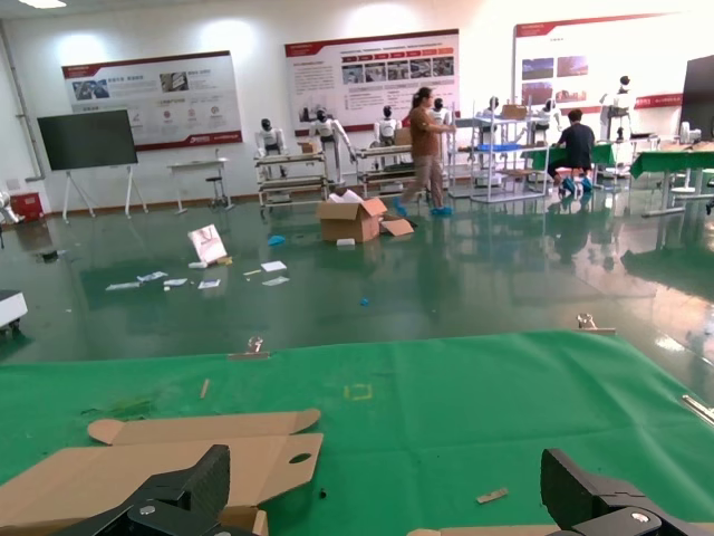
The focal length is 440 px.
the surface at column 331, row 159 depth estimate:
6.62 m
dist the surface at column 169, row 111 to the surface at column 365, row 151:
2.89 m
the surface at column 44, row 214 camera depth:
6.41 m
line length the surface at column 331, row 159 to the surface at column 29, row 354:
4.90 m
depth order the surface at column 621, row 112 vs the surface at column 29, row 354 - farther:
the surface at column 621, row 112
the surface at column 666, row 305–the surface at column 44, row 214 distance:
7.64 m
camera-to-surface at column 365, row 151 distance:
6.23 m
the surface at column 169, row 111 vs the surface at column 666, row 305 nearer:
the surface at column 666, row 305
